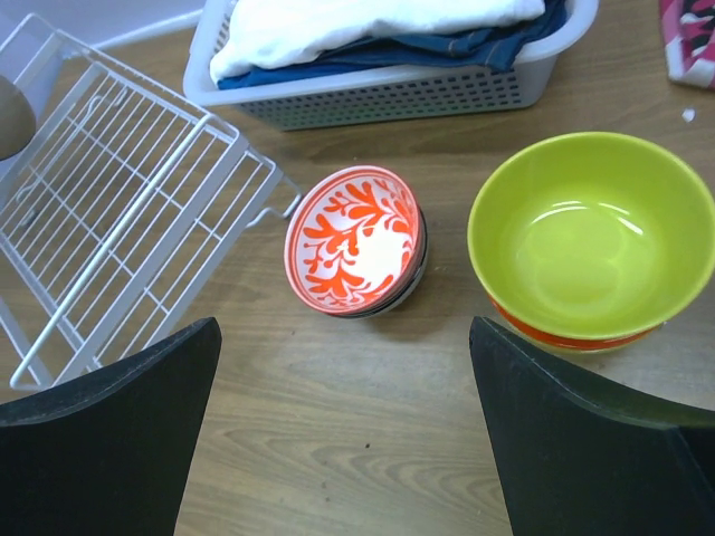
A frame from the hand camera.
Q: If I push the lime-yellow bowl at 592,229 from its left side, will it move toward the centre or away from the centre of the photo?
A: away from the centre
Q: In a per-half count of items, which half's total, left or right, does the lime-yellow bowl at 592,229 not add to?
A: left
